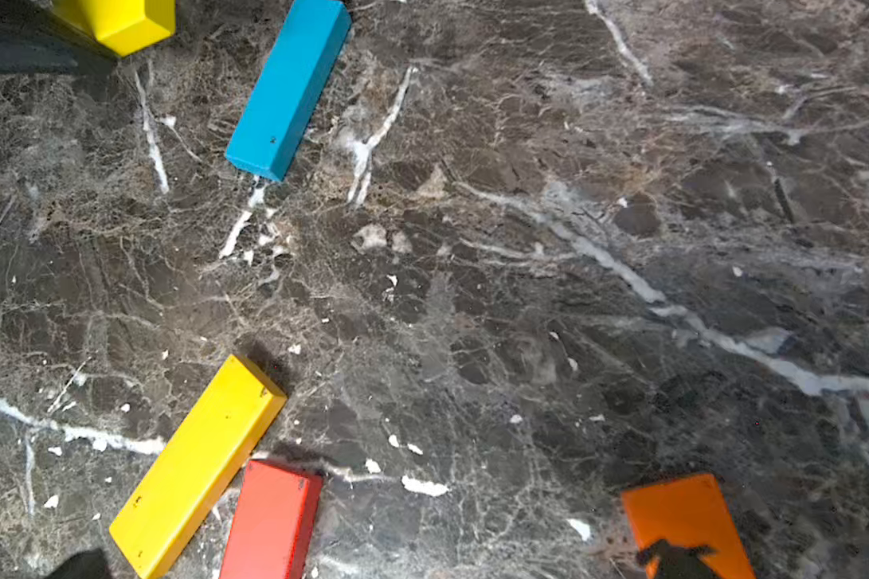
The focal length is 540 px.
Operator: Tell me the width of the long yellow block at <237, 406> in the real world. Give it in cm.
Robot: 3.2 centimeters, roughly.
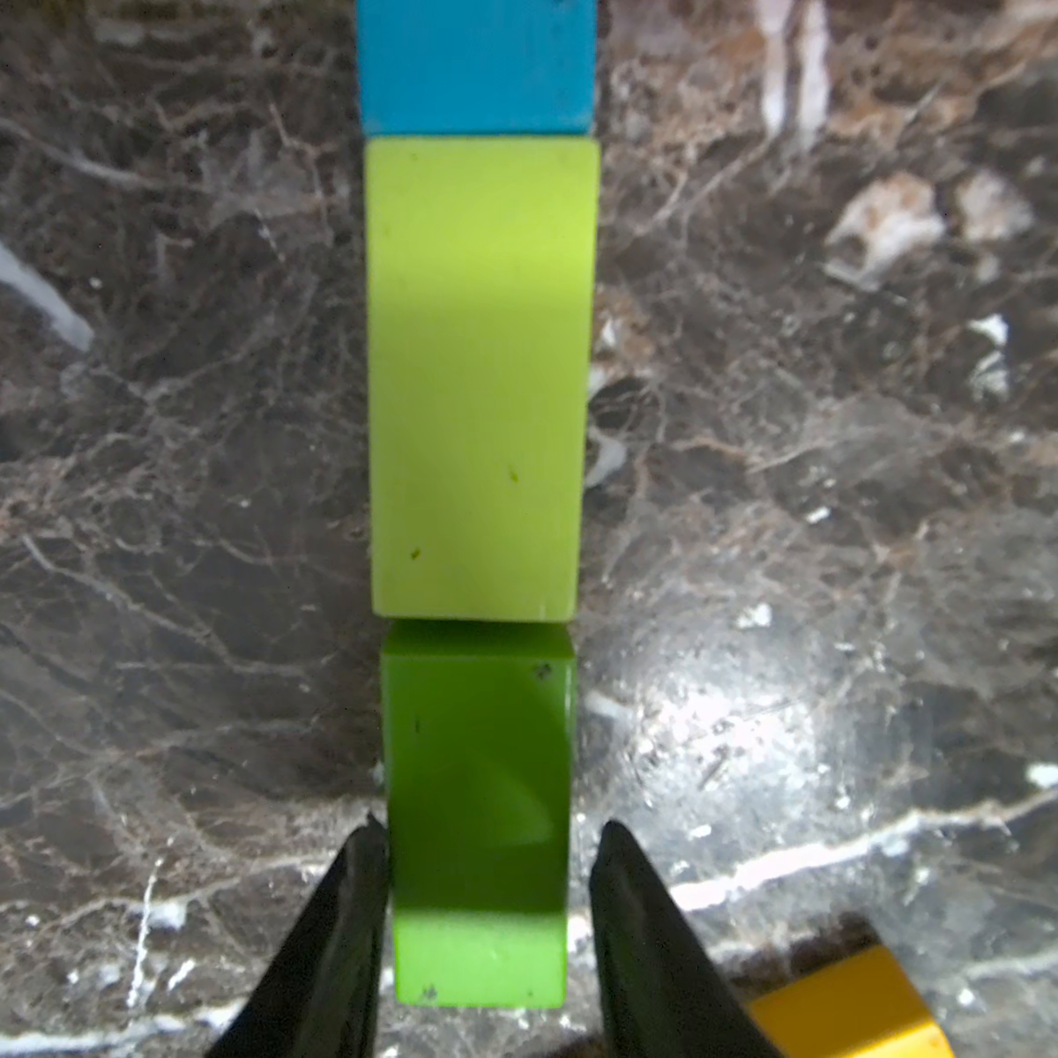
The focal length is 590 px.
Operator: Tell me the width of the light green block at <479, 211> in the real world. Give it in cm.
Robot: 2.9 centimeters, roughly.
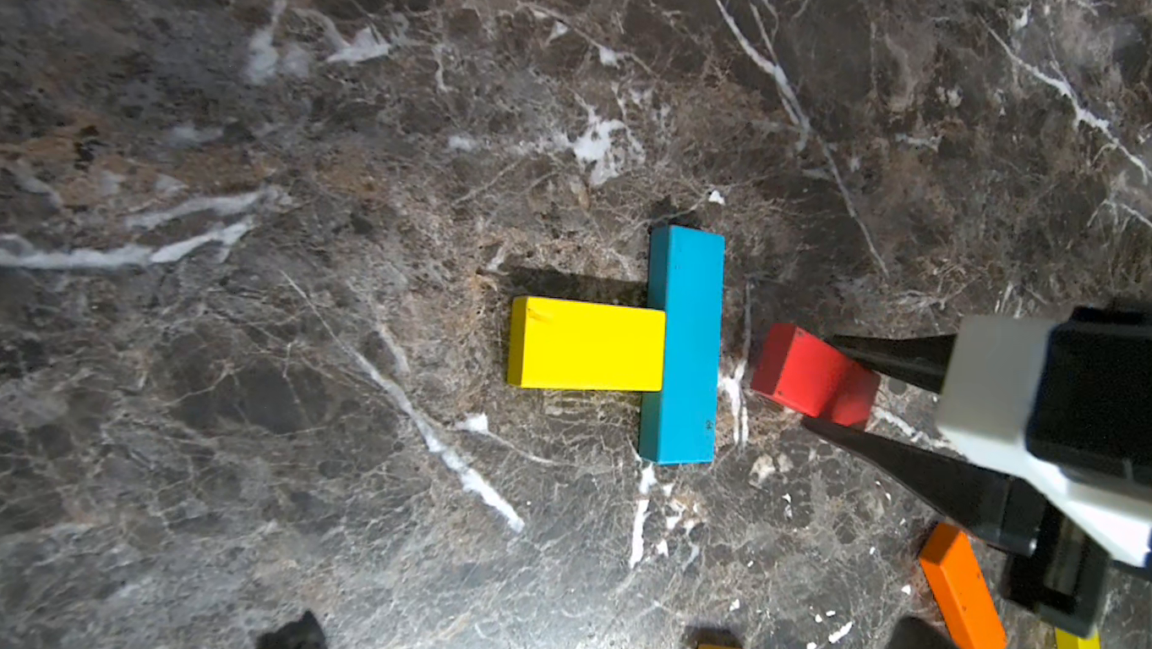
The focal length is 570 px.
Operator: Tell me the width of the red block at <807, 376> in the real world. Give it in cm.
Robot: 3.0 centimeters, roughly.
